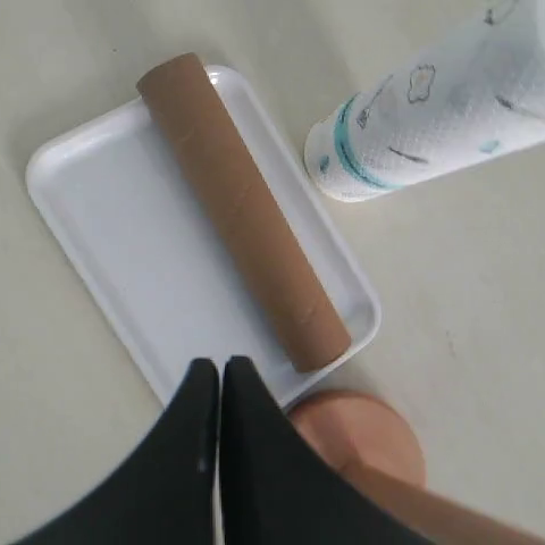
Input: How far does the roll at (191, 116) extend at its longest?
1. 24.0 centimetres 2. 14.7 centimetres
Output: 1
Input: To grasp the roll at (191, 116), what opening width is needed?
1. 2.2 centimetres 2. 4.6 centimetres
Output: 2
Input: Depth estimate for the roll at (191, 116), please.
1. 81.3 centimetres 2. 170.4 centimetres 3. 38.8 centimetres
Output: 3
